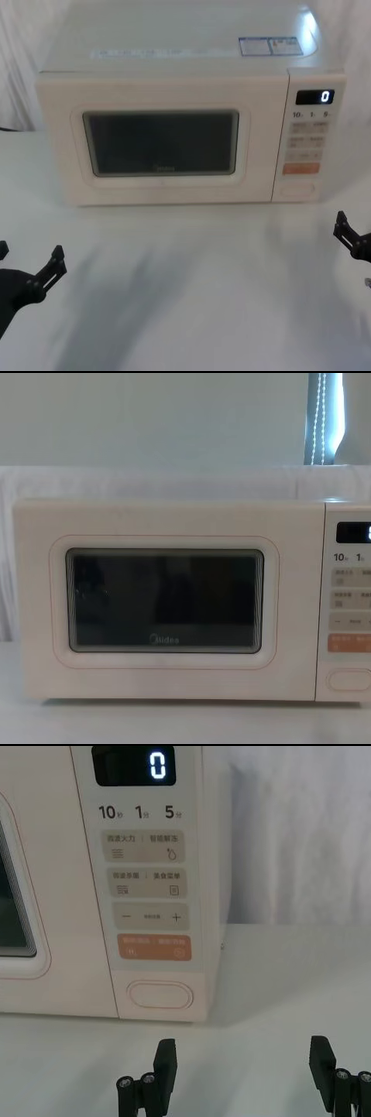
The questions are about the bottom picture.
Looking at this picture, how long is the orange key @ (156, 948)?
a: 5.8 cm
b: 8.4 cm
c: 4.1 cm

a

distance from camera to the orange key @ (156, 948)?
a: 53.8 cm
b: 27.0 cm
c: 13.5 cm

b

